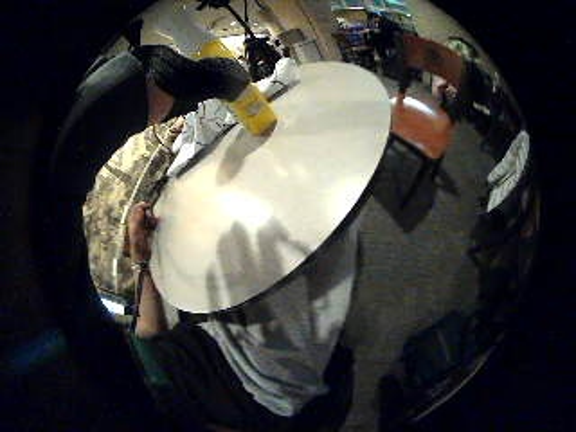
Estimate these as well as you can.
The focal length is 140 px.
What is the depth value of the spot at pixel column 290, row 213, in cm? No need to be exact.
Approximately 11 cm.

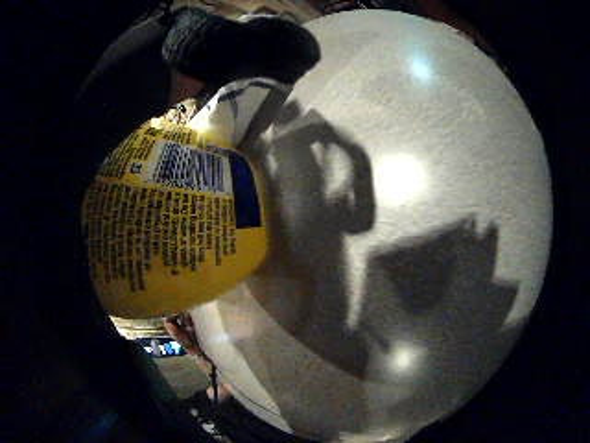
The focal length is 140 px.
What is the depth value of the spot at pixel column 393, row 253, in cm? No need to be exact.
Approximately 4 cm.

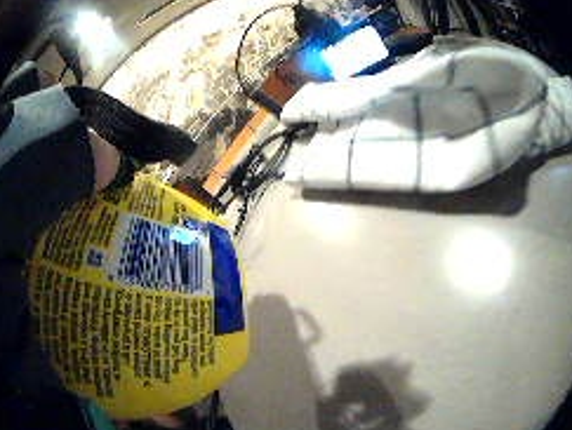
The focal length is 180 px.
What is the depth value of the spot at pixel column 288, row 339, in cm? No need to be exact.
Approximately 12 cm.

